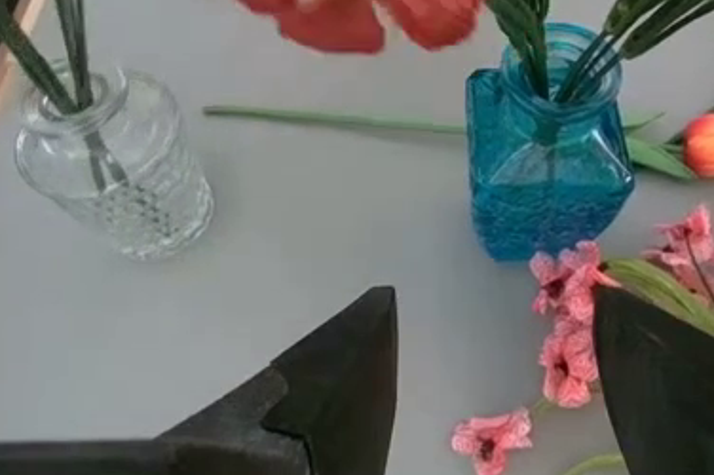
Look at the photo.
Fingertips: closer than 70 millimetres to the blue vase?
no
